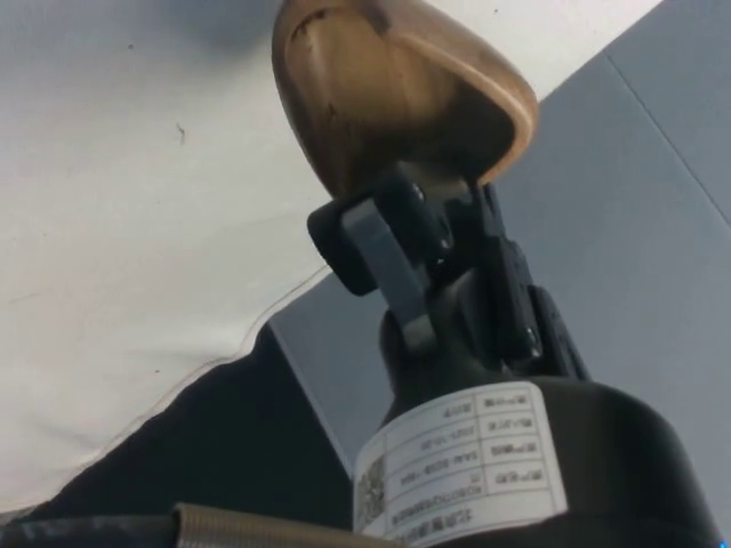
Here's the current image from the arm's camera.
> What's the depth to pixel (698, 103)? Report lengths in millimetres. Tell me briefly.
Close to 1012mm.
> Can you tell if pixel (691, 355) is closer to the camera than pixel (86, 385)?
No.
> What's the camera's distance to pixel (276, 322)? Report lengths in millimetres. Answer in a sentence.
That's 1458mm.
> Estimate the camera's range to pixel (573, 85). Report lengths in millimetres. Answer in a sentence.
The depth is 1098mm.
